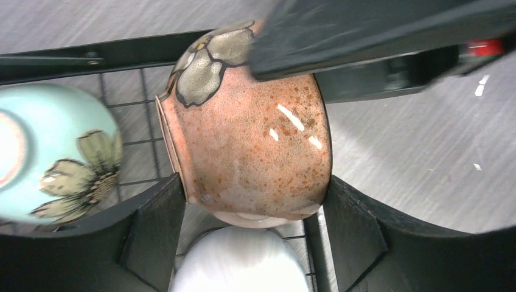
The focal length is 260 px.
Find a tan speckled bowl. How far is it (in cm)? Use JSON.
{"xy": [249, 134], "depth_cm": 10.9}
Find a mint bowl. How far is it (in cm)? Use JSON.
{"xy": [48, 152], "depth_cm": 17.6}
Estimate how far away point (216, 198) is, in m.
0.121
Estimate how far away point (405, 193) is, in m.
0.275
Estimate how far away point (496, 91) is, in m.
0.288
